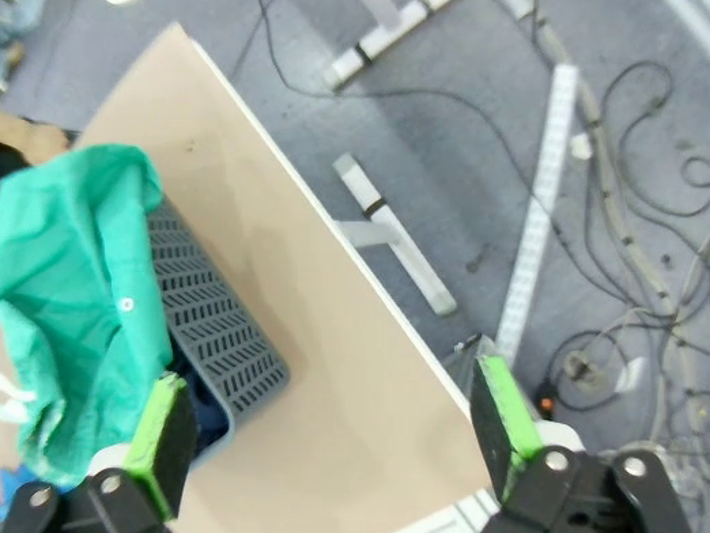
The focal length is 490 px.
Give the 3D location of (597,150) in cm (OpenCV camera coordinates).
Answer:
(63.0, -30.2, 116.1)

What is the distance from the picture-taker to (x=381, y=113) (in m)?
1.335

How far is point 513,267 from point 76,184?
43.96 inches

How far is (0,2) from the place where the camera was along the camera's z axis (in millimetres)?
1846

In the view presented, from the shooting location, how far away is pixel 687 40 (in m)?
1.040

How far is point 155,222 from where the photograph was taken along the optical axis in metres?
0.456

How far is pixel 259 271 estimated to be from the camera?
1.598ft

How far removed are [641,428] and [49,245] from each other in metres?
1.412

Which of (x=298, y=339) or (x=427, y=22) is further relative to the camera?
(x=427, y=22)

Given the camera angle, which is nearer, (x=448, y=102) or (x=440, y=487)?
(x=440, y=487)

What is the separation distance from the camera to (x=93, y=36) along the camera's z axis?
1632 mm

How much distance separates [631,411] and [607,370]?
146 millimetres

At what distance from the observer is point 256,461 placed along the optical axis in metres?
0.512

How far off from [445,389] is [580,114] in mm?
1021

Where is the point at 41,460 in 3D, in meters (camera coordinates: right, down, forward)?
(-0.274, 0.169, 0.350)

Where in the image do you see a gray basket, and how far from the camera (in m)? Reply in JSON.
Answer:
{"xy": [219, 332], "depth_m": 0.424}

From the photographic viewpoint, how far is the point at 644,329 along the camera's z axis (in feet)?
3.805

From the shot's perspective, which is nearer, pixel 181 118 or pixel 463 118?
pixel 181 118
